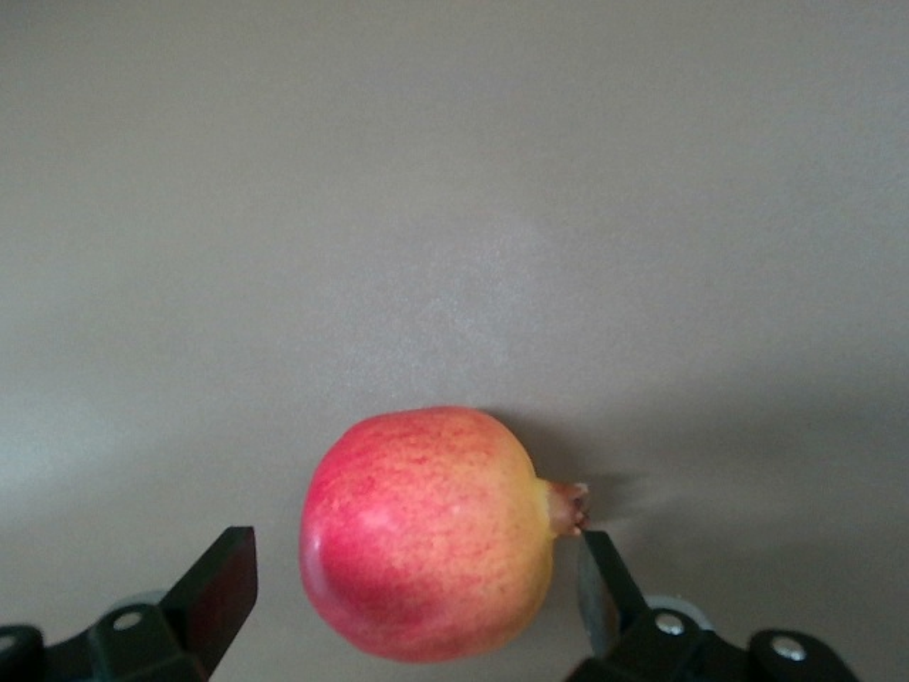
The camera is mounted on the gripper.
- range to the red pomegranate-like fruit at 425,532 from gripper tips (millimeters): 31
